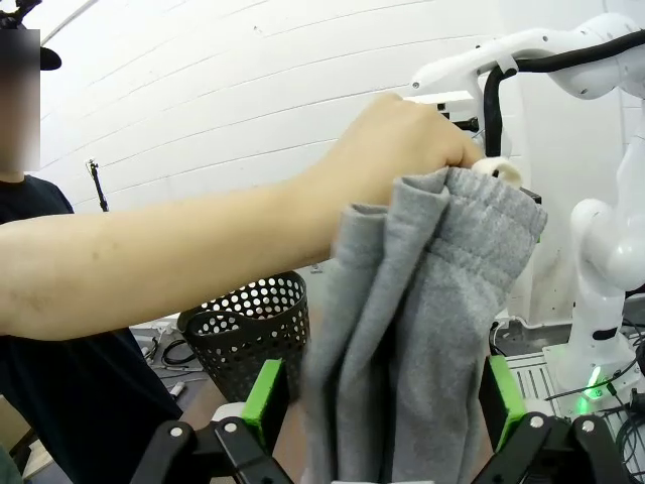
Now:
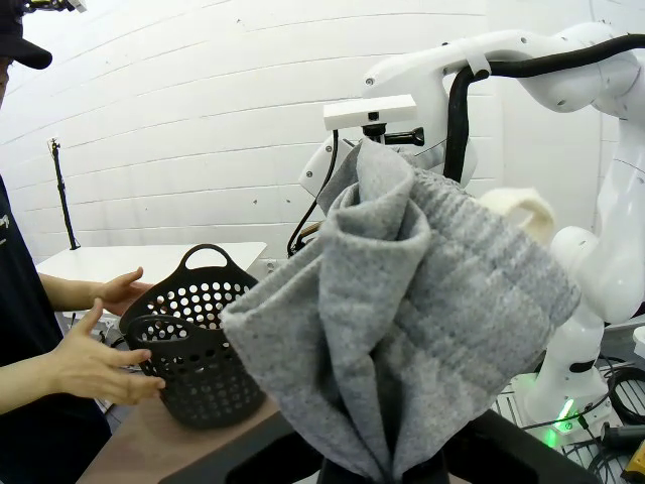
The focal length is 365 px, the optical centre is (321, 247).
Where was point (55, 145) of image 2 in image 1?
[93, 166]
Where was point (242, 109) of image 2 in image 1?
[270, 112]
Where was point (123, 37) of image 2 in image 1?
[145, 56]
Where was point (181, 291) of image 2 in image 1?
[231, 290]
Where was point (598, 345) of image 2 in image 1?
[620, 313]
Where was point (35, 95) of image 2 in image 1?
[66, 119]
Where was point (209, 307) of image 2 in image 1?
[257, 301]
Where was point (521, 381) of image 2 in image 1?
[552, 352]
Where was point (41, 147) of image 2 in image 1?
[79, 169]
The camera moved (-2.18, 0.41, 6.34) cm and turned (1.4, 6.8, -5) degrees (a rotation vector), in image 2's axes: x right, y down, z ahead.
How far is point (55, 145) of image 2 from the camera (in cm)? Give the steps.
In image 1: (93, 166)
Lens distortion: too large to triangulate
Depth by eye ≈ 143.7 cm
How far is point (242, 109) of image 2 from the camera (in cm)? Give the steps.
In image 1: (270, 112)
Lens distortion: too large to triangulate
Depth by eye ≈ 168.0 cm
